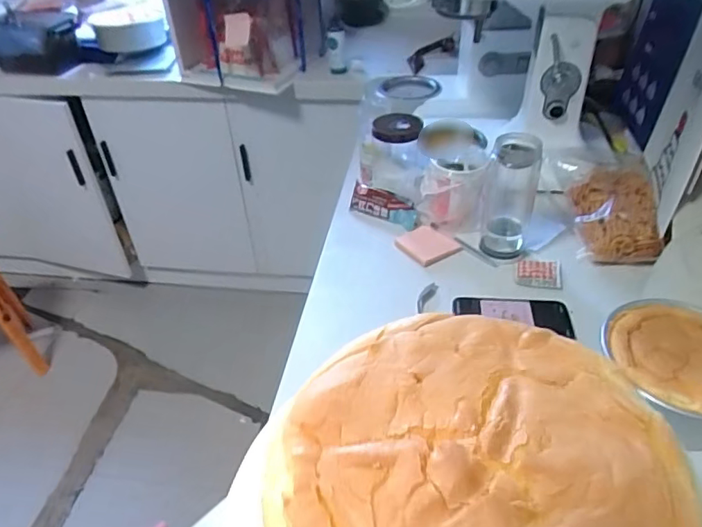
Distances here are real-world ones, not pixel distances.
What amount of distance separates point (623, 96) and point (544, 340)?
1.036 m

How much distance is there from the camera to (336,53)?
4.800 ft

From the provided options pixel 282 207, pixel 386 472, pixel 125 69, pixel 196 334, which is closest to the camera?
pixel 386 472

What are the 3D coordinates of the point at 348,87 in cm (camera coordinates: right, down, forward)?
(-0.6, -46.8, 143.5)

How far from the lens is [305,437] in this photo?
9.82 inches

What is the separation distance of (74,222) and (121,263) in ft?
0.688

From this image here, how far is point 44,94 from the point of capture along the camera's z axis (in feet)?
5.144

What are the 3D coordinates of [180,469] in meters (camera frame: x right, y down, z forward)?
(-0.456, 0.550, 1.442)

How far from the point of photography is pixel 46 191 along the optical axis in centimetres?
180.2

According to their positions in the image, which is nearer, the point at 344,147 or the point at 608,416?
the point at 608,416

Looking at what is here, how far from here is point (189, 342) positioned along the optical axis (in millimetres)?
2135

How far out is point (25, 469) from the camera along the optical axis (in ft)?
5.538

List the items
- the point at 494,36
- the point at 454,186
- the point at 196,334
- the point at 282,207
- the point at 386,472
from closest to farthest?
the point at 386,472 < the point at 454,186 < the point at 494,36 < the point at 282,207 < the point at 196,334

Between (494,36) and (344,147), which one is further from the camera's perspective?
(344,147)

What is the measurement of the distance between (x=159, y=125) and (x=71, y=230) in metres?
0.600

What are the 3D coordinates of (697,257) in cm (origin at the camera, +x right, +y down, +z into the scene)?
(44.1, -0.8, 68.6)

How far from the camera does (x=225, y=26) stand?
53.86 inches

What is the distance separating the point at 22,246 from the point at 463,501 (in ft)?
7.145

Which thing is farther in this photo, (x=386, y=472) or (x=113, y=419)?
(x=113, y=419)

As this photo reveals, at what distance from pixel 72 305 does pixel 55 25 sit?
3.494 feet

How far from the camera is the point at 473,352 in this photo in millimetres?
280

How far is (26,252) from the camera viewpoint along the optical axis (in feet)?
6.593

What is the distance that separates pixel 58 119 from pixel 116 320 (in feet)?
2.714
